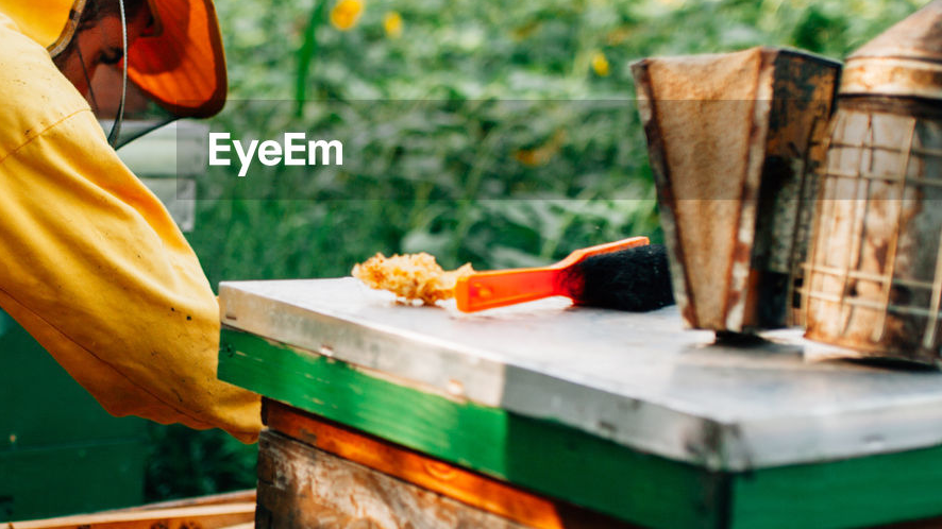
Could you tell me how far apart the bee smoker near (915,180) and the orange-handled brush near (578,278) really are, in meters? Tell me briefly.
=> About 0.34 metres apart.
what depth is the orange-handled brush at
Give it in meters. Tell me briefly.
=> 1.41 metres or so.
